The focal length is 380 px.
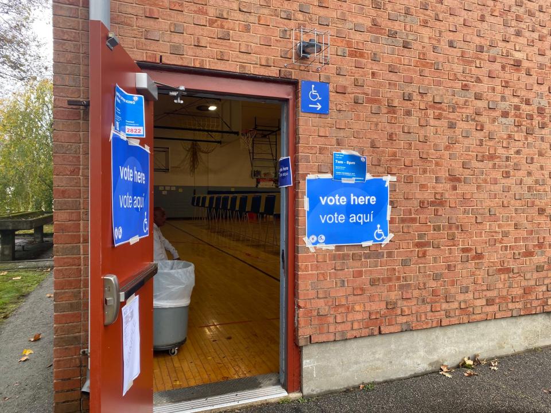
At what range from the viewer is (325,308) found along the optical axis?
294cm

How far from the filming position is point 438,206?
3.29 metres

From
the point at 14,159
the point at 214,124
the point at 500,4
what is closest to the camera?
the point at 500,4

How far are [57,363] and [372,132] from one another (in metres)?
2.76

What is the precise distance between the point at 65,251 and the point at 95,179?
968mm

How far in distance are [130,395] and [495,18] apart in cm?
419

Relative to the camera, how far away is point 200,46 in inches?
102

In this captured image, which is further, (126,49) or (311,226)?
(311,226)

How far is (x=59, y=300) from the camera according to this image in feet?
7.64

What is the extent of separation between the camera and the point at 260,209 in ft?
35.7

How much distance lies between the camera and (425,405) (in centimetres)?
281

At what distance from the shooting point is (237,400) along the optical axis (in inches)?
110

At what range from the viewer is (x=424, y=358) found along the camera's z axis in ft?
10.8

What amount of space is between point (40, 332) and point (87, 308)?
2501 mm

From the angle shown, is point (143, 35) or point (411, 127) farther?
point (411, 127)

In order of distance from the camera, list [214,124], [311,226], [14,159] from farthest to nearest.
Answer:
[214,124], [14,159], [311,226]

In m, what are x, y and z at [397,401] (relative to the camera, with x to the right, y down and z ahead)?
(0.92, 1.48, 2.86)

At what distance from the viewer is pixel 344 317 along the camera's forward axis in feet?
9.83

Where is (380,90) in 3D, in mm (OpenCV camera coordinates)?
(856, -946, 3090)

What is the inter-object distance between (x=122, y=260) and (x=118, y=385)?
633 mm

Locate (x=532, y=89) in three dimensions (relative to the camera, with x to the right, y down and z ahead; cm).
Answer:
(248, -113, 364)

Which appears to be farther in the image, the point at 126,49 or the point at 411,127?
the point at 411,127

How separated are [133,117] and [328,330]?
6.83ft
